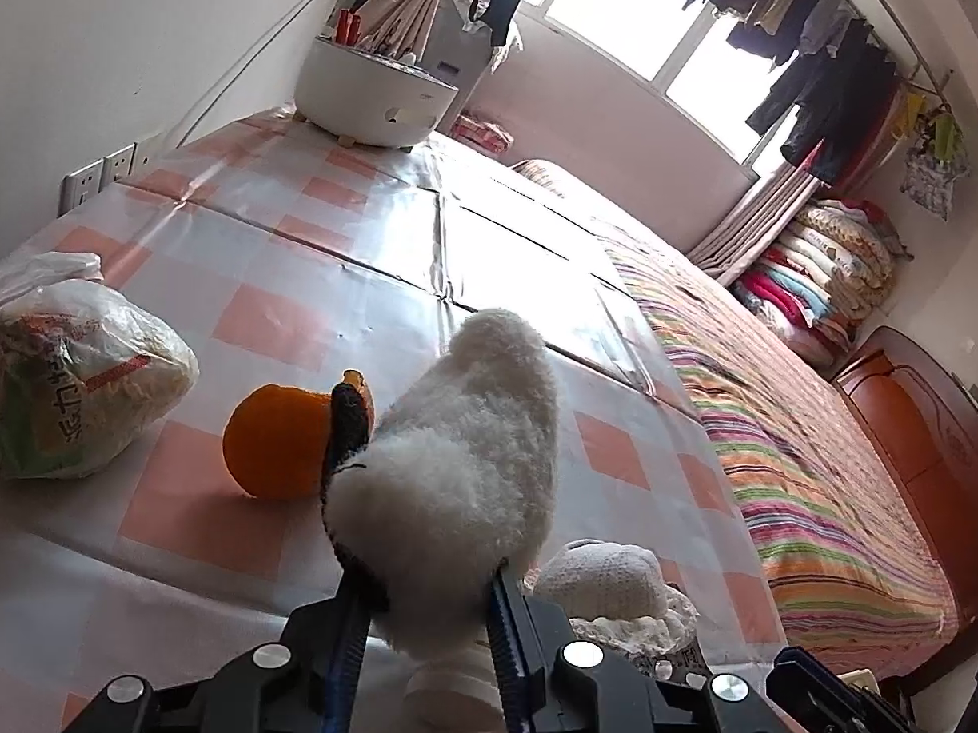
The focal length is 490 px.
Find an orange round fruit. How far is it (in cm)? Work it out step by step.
Pixel: (275, 448)
Endpoints: (264, 501), (284, 386)
Apparent size = sqrt((284 - 264)^2 + (501 - 386)^2) = 117 px
True size ≈ 4.2 cm
Distance = focal length * true size / apparent size = 490 * 4.2 / 117 = 17.6 cm
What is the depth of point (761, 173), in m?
2.174
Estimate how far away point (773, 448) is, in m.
0.506
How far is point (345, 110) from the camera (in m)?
0.482
